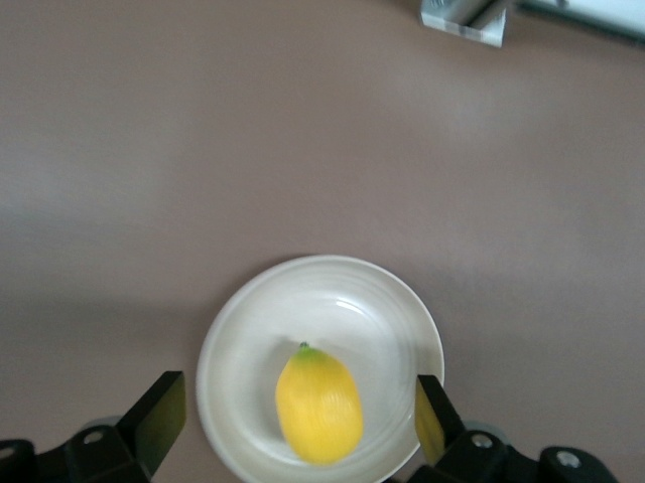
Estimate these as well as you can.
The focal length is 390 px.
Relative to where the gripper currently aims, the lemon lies 0.6 cm to the right and 5.6 cm down.
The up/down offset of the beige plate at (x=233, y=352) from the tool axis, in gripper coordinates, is 3.4 cm down.
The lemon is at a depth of 26.3 cm.
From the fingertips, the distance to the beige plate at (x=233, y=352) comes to 15.6 cm.
